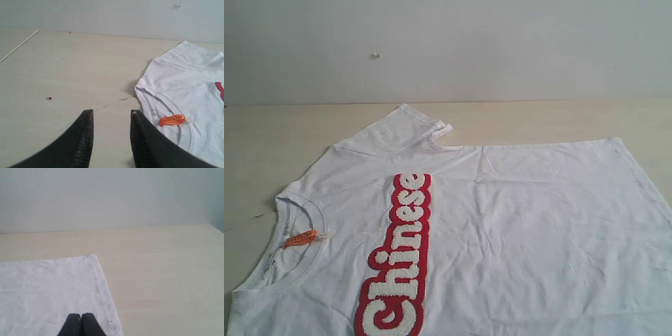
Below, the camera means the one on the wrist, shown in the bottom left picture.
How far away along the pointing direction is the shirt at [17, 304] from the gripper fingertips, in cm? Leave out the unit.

25.6

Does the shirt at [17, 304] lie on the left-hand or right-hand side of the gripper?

left

